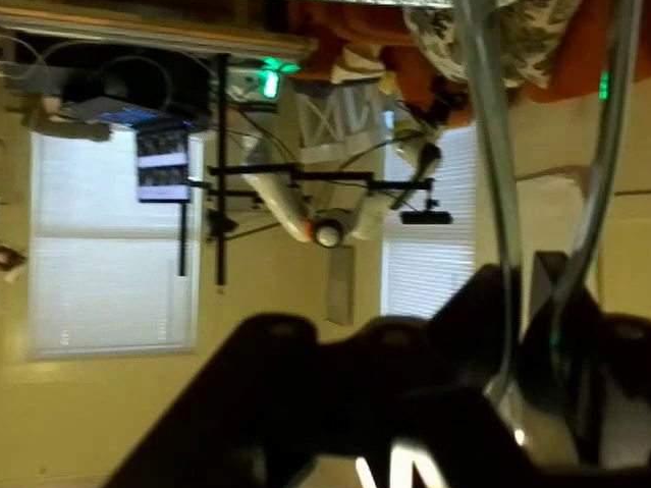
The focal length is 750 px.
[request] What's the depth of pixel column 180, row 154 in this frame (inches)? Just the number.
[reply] 97
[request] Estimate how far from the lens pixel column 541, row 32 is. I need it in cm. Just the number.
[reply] 201
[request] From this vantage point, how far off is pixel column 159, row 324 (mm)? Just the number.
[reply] 4592
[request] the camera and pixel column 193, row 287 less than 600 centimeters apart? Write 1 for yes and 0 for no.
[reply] 1
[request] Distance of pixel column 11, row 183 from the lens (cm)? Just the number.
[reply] 429
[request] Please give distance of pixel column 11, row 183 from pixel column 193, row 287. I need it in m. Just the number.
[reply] 1.15
